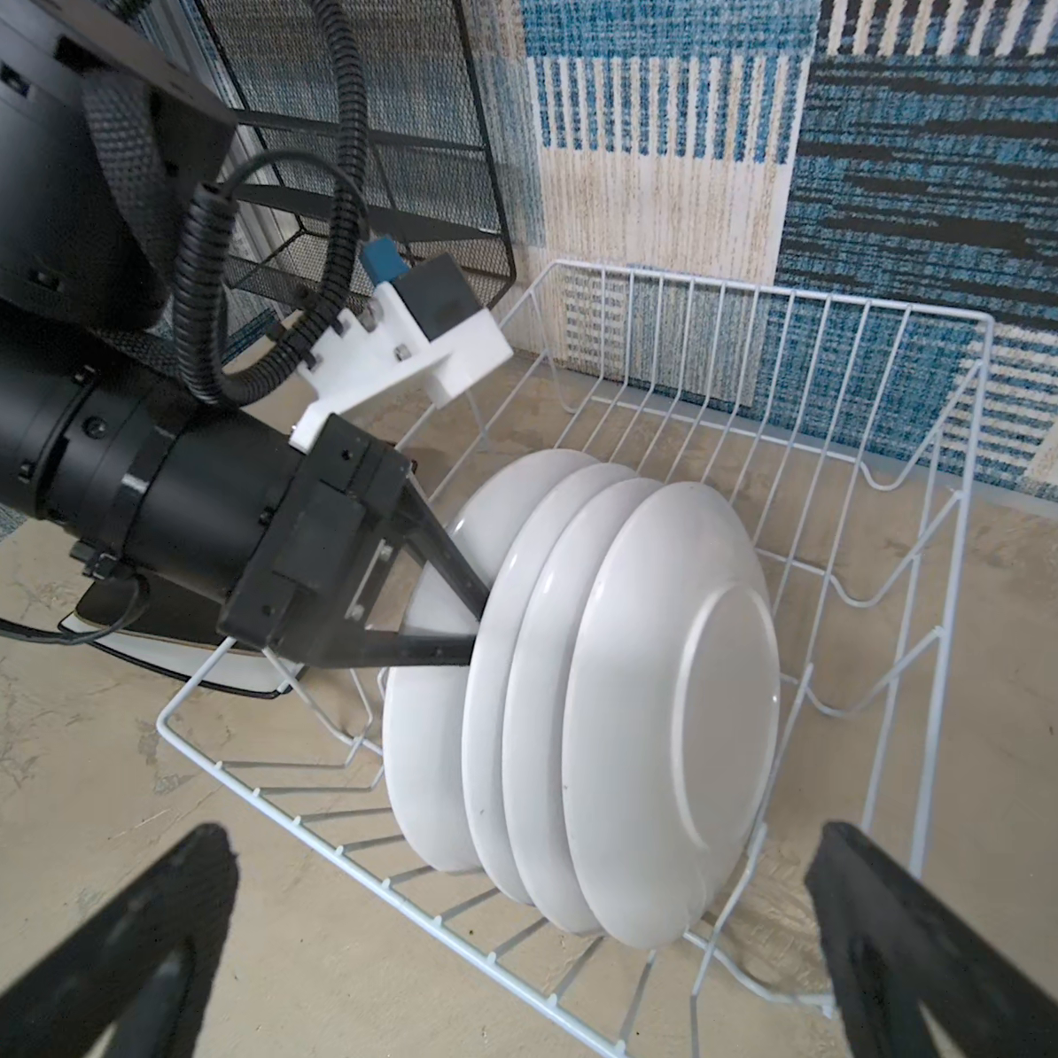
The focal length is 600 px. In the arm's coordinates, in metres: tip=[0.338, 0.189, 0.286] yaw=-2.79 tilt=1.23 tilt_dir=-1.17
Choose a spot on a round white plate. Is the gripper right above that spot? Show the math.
Round white plate: at (672, 670)
Going straight down, the gripper lands at: (598, 1042)
Gap right in the image ≈ 0.044 m
Gap up in the image ≈ 0.089 m
Image right, in the arm's axes = (cos(yaw), sin(yaw)) = (cos(-2.79), sin(-2.79)) = (-0.939, -0.344)
Image up, in the arm's axes = (-sin(yaw), cos(yaw)) = (0.344, -0.939)
Move = gap right * image right + gap up * image up = 0.044 * (-0.939, -0.344) + 0.089 * (0.344, -0.939) = (-0.011, -0.099) m
Goal = tip + move = (0.338, 0.189) + (-0.011, -0.099) = (0.327, 0.090) m
Distance to move = sqrt((-0.011)^2 + (-0.099)^2) = 0.100 m
Lined up (within 0.02 m)? 0.100 >= 0.02, so no
